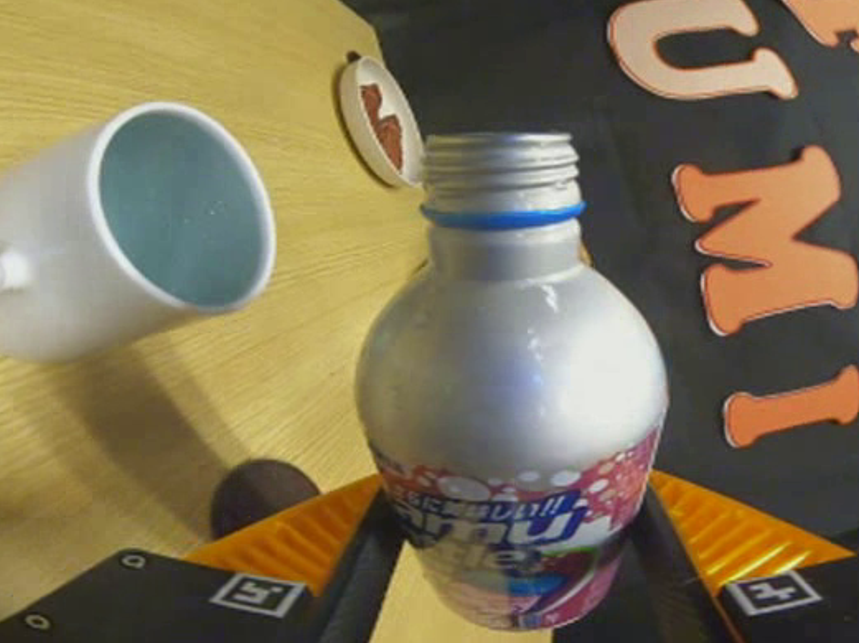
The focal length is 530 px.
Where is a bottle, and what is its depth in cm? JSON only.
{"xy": [513, 360], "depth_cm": 9.2}
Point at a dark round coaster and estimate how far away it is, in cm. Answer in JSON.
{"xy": [264, 487], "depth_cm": 25.7}
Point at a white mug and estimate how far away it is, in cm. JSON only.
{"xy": [88, 244], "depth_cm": 10.3}
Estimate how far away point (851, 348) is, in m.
0.748
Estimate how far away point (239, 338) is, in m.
0.287
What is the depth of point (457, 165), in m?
0.091
